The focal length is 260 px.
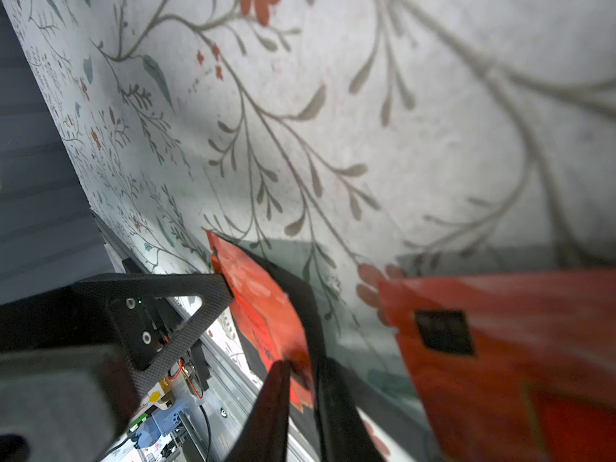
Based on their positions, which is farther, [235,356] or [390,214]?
[235,356]

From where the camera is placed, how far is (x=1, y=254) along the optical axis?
0.41 meters

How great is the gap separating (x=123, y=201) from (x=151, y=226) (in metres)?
0.07

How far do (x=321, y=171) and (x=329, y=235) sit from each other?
0.054 feet

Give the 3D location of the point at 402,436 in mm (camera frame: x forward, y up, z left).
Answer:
(81, -59, -29)

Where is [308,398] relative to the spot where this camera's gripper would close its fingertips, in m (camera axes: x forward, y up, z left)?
(0.010, -0.014, 0.000)

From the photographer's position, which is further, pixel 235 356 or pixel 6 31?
pixel 6 31

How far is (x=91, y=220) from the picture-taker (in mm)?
486

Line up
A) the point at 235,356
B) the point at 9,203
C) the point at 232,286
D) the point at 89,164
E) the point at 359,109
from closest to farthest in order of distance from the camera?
the point at 359,109 < the point at 232,286 < the point at 235,356 < the point at 89,164 < the point at 9,203

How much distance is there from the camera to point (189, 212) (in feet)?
0.45

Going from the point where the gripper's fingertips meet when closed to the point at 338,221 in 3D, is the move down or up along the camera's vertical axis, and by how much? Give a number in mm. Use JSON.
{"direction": "up", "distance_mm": 51}

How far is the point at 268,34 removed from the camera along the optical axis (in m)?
0.06

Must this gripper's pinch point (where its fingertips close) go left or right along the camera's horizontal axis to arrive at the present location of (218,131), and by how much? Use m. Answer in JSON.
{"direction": "left", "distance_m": 0.031}

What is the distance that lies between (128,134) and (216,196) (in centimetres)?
10.0

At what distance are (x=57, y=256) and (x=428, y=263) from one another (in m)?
0.63

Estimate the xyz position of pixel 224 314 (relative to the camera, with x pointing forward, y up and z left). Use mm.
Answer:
(158, -47, 51)

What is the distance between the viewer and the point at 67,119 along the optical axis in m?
0.29

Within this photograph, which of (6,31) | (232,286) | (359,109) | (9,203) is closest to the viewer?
(359,109)

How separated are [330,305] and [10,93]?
0.55 meters

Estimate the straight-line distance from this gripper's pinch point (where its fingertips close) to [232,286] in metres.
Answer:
0.05

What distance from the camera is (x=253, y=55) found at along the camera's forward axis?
66 millimetres

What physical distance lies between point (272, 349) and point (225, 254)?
0.04 meters

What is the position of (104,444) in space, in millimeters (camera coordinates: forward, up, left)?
(60, -46, 47)

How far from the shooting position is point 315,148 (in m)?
0.06

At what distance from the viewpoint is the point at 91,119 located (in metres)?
0.21

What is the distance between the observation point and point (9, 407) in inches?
2.04

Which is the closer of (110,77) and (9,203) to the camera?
(110,77)
